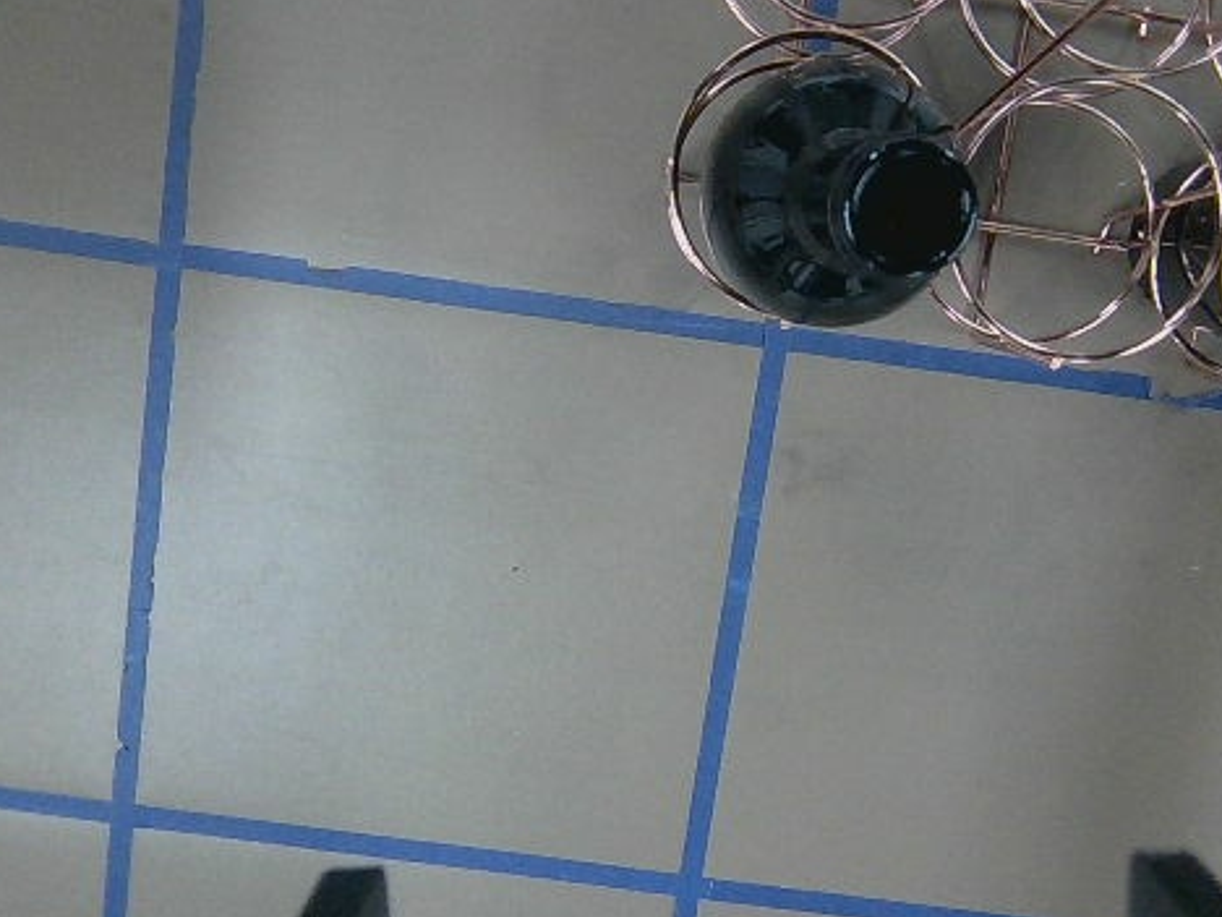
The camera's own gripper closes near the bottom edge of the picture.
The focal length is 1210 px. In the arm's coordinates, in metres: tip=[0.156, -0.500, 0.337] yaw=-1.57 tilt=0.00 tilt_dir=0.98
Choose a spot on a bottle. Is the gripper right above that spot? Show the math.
Bottle: at (839, 192)
Going straight down, the gripper lands at: (696, 505)
Gap right in the picture ~ 0.023 m
Gap up in the picture ~ 0.099 m
Picture right, in the arm's axes = (cos(yaw), sin(yaw)) = (cos(-1.57), sin(-1.57)) = (0.001, -1.000)
Picture up, in the arm's axes = (-sin(yaw), cos(yaw)) = (1.000, 0.001)
Move = gap right * picture right + gap up * picture up = 0.023 * (0.001, -1.000) + 0.099 * (1.000, 0.001) = (0.099, -0.023) m
New position = tip + move = (0.156, -0.500) + (0.099, -0.023) = (0.255, -0.523) m
Length of the move = sqrt(0.099**2 + (-0.023)**2) = 0.102 m
Lined up (within 0.02 m)? 0.102 >= 0.02, so no
